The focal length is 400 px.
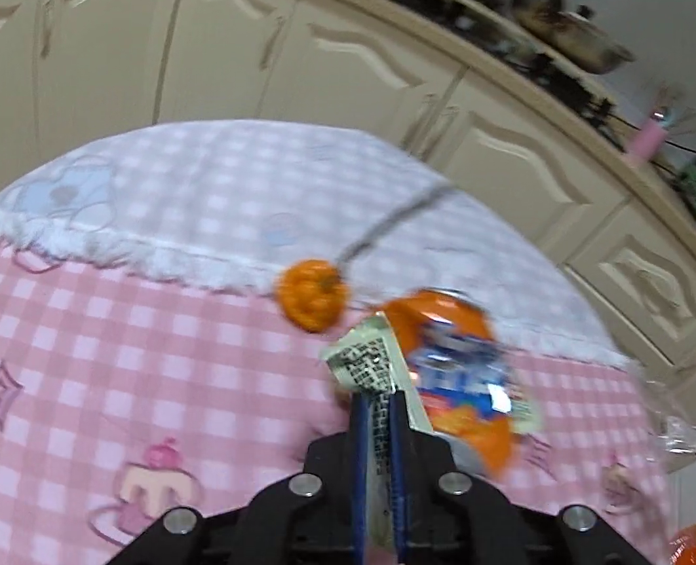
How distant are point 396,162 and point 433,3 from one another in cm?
71.6

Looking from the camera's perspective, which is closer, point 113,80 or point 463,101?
point 463,101

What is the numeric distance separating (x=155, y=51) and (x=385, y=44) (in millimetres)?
704

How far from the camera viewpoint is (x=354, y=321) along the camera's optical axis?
0.778 ft

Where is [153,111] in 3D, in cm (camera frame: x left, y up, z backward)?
(64.5, 56.5, -113.4)

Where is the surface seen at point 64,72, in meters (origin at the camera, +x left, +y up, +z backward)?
(0.706, 0.526, -0.712)

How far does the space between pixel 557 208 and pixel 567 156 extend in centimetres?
11.3

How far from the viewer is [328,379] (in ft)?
0.676

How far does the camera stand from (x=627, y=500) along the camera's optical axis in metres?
0.216

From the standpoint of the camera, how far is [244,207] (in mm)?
264

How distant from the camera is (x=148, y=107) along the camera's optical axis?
1102mm

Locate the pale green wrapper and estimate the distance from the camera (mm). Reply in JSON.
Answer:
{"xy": [363, 359], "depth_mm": 136}

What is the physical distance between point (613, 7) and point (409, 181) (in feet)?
3.649

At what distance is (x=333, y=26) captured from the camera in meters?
0.745

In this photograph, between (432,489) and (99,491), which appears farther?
(99,491)

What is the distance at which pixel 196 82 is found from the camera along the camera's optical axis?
3.251 ft

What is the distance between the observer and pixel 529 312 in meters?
0.306

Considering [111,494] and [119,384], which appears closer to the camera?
[111,494]
